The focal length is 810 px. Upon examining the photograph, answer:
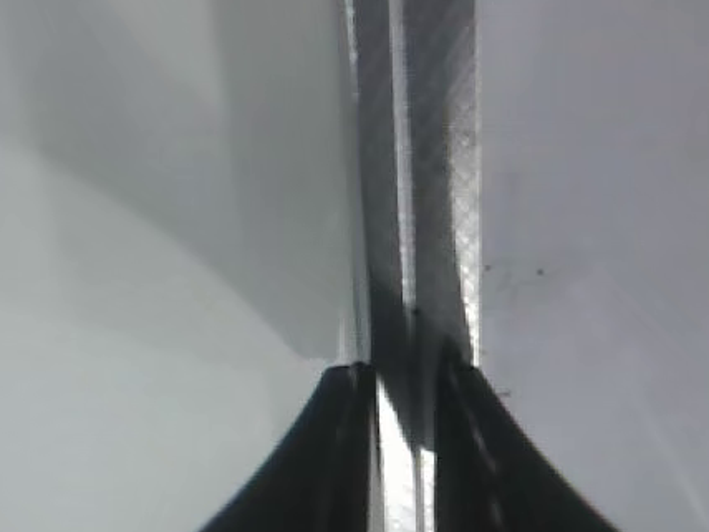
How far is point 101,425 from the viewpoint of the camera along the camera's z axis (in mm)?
152

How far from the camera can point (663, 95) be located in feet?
0.38

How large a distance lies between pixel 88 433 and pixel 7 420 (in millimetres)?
14

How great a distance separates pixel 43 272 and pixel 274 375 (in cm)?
4.3

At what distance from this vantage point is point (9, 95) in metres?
0.12

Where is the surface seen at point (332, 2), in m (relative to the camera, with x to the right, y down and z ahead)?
(-0.003, -0.038, 0.117)

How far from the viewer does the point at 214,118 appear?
125 mm

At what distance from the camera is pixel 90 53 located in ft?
0.39

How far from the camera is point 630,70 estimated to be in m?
0.11

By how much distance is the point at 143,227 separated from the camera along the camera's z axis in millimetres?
133

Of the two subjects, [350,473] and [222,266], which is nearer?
[350,473]

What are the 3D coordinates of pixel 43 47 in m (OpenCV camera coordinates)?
(-0.045, -0.032, 0.119)

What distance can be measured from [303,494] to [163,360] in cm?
6.8

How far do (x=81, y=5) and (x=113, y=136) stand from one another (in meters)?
0.02

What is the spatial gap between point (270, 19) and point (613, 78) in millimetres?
50

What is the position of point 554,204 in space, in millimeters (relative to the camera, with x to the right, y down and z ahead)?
(30, -9, 122)

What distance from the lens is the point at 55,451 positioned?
0.508 feet

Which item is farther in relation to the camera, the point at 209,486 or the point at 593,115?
the point at 209,486

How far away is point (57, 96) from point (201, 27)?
0.079 ft

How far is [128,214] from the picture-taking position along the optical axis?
132 millimetres

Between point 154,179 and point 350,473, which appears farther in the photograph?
point 154,179
